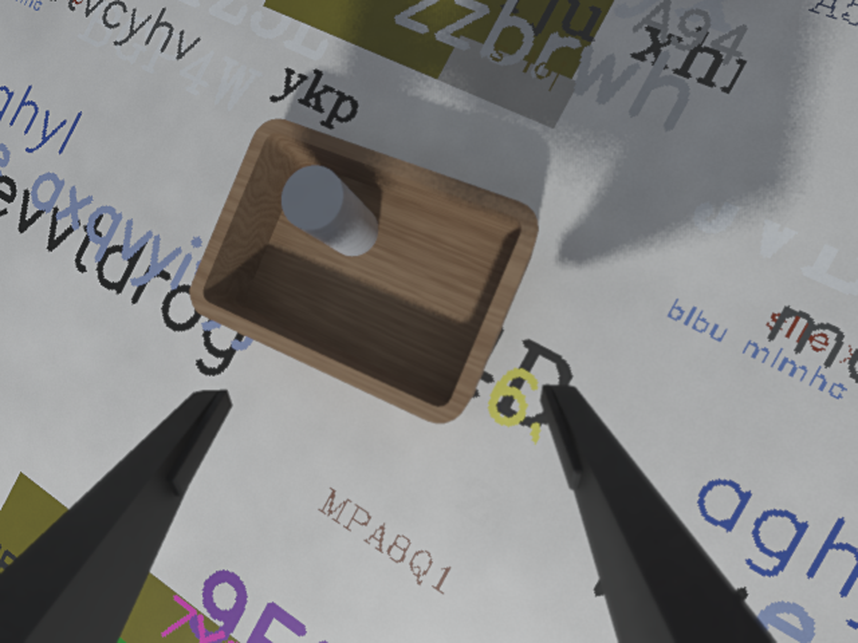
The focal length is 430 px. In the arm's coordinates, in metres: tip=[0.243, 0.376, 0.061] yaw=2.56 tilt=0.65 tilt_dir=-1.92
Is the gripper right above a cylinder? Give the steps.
Cylinder: at (329, 210)
Where the gripper would land if lowered straight down: (418, 382)
Gap right in the image ≈ -0.019 m
Gap up in the image ≈ 0.053 m
Image right, in the arm's axes = (cos(yaw), sin(yaw)) = (cos(2.56), sin(2.56)) = (-0.836, 0.549)
Image up, in the arm's axes = (-sin(yaw), cos(yaw)) = (-0.549, -0.836)
Move = gap right × image right + gap up × image up = -0.019 × (-0.836, 0.549) + 0.053 × (-0.549, -0.836) = (-0.013, -0.055) m
Target = tip + move = (0.243, 0.376) + (-0.013, -0.055) = (0.230, 0.321) m
Distance to move = √((-0.013)² + (-0.055)²) = 0.057 m
Lined up (within 0.02 m)? 0.057 ≥ 0.02, so no
